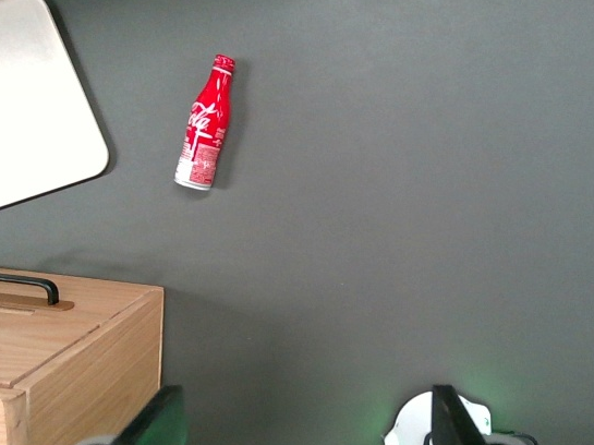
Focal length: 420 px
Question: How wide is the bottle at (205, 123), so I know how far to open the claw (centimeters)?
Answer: 5.4

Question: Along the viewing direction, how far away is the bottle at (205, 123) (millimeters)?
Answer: 576

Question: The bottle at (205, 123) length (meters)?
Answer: 0.188

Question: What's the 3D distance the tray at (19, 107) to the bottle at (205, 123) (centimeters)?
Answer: 28.7

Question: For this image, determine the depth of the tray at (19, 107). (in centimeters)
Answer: 60.8

